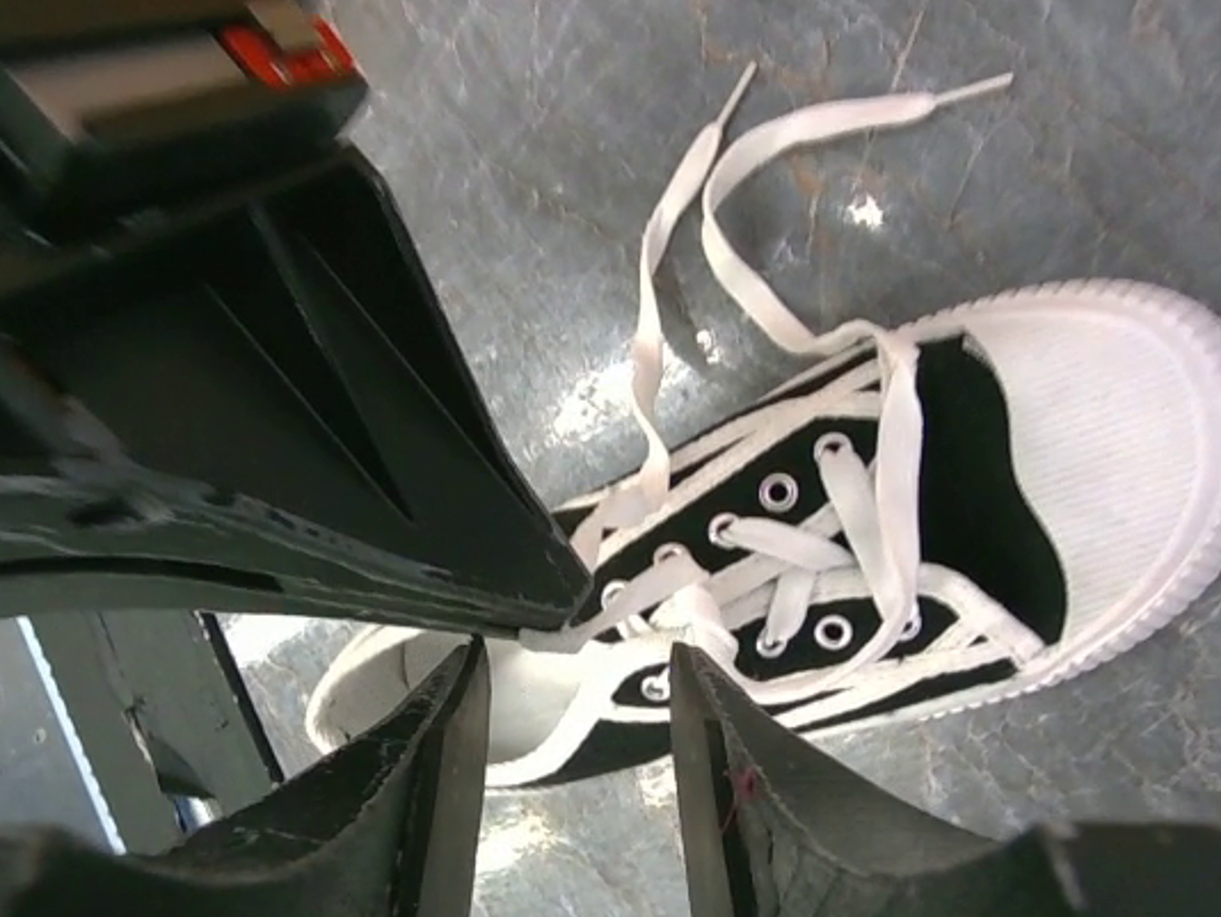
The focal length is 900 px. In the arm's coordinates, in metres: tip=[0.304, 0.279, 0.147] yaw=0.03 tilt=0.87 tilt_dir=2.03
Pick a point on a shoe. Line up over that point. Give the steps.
Shoe: pixel (1121, 433)
Going straight down, the gripper lands at: (689, 619)
Error right in the image ≈ 0.084 m
Error up in the image ≈ 0.039 m
Image right, in the arm's axes = (cos(yaw), sin(yaw)) = (cos(0.03), sin(0.03)) = (1.000, 0.030)
Image up, in the arm's axes = (-sin(yaw), cos(yaw)) = (-0.030, 1.000)
Move = error right * image right + error up * image up = 0.084 * (1.000, 0.030) + 0.039 * (-0.030, 1.000) = (0.083, 0.042) m
Goal = tip + move = (0.304, 0.279) + (0.083, 0.042) = (0.387, 0.321) m
Distance to move = sqrt(0.083^2 + 0.042^2) = 0.093 m
Already lined up (within 0.02 m)? 0.093 >= 0.02, so no
